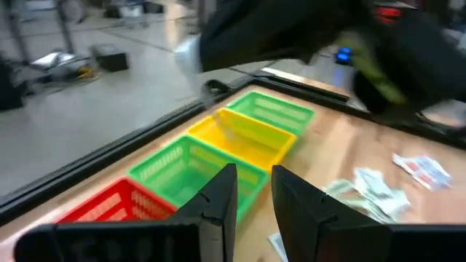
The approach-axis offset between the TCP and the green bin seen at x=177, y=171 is 22.9 cm.
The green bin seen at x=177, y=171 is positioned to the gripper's left.
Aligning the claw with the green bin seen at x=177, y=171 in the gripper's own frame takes 10.1 cm left and 12.7 cm down.
